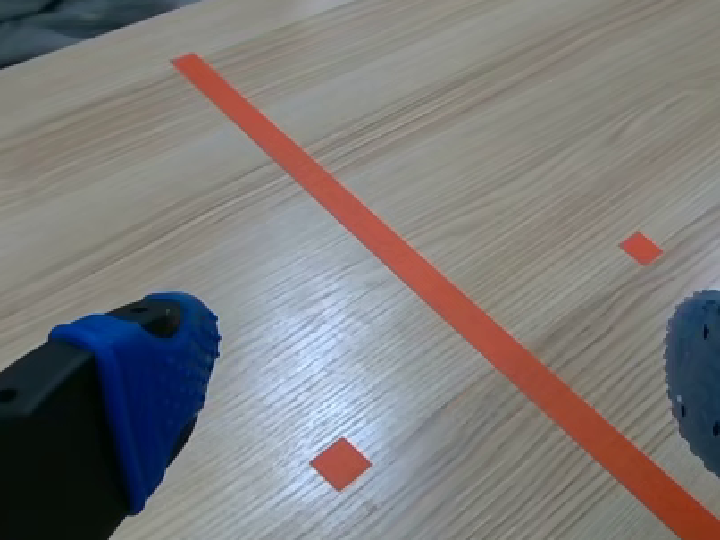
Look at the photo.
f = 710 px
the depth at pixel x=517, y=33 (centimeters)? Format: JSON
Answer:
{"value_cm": 55.4}
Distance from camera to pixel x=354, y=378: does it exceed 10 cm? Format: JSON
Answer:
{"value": true}
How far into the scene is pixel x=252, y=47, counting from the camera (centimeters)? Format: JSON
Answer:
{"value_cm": 53.5}
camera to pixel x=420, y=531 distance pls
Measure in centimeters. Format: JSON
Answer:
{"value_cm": 29.1}
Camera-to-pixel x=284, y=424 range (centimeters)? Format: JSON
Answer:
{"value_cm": 32.6}
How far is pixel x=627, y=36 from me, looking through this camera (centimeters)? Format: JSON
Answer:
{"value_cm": 55.4}
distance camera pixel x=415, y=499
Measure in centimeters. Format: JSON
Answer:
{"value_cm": 30.1}
